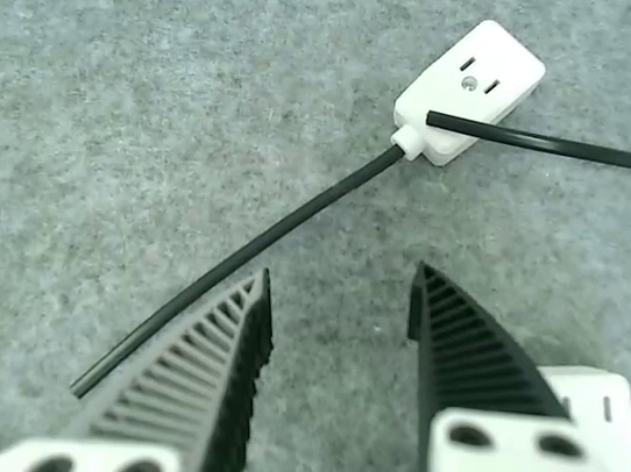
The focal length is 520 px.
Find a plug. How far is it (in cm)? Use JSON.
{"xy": [487, 73], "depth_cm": 18.5}
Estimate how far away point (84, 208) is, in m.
0.18
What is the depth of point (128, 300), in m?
0.17
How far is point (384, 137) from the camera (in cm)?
20.0
